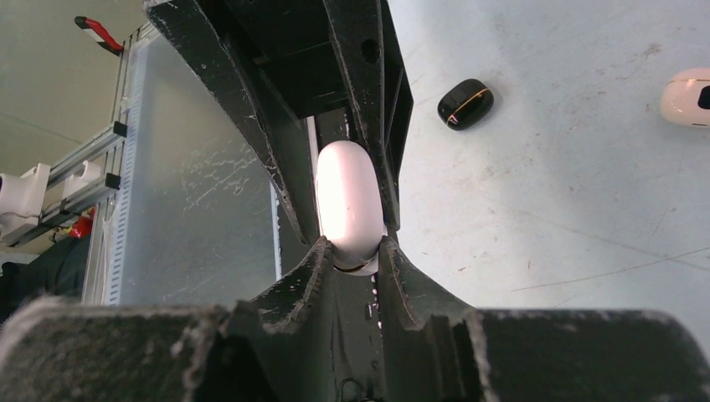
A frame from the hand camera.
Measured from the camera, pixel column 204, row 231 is 531 millimetres away.
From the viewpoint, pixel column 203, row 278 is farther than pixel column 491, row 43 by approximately 114 millimetres.
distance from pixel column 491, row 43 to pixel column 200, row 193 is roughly 456 millimetres
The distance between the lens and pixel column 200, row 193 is 562 millimetres.
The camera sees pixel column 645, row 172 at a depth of 288 millimetres.
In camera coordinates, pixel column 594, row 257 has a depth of 289 millimetres.
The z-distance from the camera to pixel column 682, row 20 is 306 millimetres.
